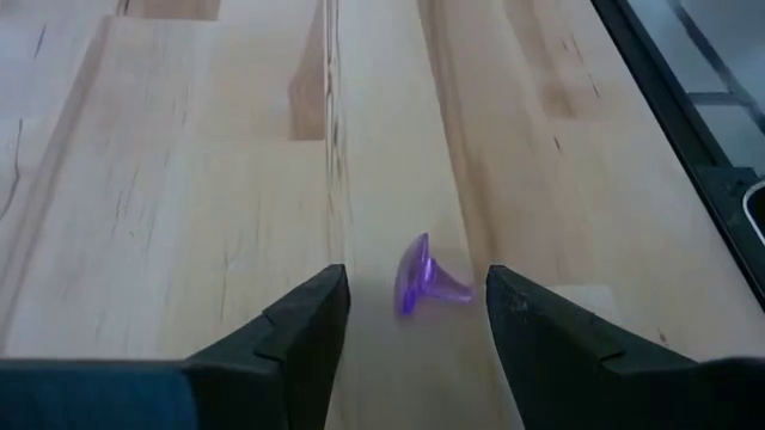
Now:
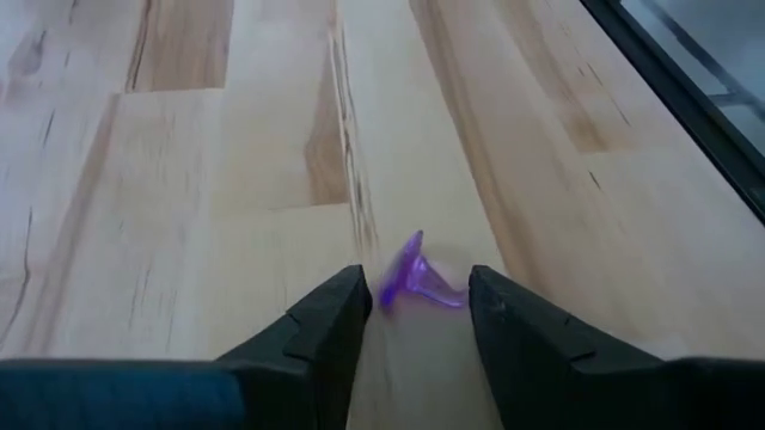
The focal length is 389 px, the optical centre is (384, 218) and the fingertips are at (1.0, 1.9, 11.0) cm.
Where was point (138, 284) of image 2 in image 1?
[121, 199]
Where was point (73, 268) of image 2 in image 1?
[61, 174]
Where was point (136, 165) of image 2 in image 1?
[126, 86]
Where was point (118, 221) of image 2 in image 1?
[105, 139]
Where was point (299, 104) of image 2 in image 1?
[288, 44]
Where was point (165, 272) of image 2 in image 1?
[147, 189]
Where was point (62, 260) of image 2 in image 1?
[51, 166]
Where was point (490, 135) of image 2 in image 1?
[463, 94]
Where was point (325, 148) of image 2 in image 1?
[308, 87]
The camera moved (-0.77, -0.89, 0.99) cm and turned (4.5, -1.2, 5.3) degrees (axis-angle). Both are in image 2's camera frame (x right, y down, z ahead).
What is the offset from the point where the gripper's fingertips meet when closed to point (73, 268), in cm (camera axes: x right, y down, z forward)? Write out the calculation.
Same point in image 1: (61, 174)
Lens distortion: small
Without the rotation = (61, 174) rotated by (-4.5, 1.2, -5.3) degrees = (74, 234)
Shift in y = 234 - 268 = -34 px
Pixels from centre = 234 - 218 = 16 px
Depth = (focal length * move down - pixels from centre * move ahead) / shift = (389 * (-0.89) - 16 * 0.99) / (-34) = (-346.21 - 15.84) / (-34) = -362.05 / (-34) = 10.6 cm
Right of the camera = (x - centre x) * depth / focal length = (73 - 384) * 10.6 / 389 = -8.5 cm
Down from the camera = (y - centre y) * depth / focal length = (268 - 218) * 10.6 / 389 = 1.4 cm
Offset = (right, down, depth) - fingertips = (-8.5, 1.4, 10.6) - (1.0, 1.9, 11.0) = (-9.5, -0.5, -0.4) cm
Is that point where the fingertips would close? no
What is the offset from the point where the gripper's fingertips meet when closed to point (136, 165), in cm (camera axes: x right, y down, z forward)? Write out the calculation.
Same point in image 1: (126, 86)
Lens distortion: small
Without the rotation = (126, 86) rotated by (-4.5, 1.2, -5.3) degrees = (133, 144)
Shift in y = 144 - 165 = -21 px
Pixels from centre = 144 - 218 = -74 px
Depth = (focal length * move down - pixels from centre * move ahead) / shift = (389 * (-0.89) - (-74) * 0.99) / (-21) = (-346.21 - (-73.26)) / (-21) = -272.95 / (-21) = 13.0 cm
Right of the camera = (x - centre x) * depth / focal length = (136 - 384) * 13.0 / 389 = -8.3 cm
Down from the camera = (y - centre y) * depth / focal length = (165 - 218) * 13.0 / 389 = -1.8 cm
Offset = (right, down, depth) - fingertips = (-8.3, -1.8, 13.0) - (1.0, 1.9, 11.0) = (-9.3, -3.7, 2.0) cm
Is that point where the fingertips would close? no
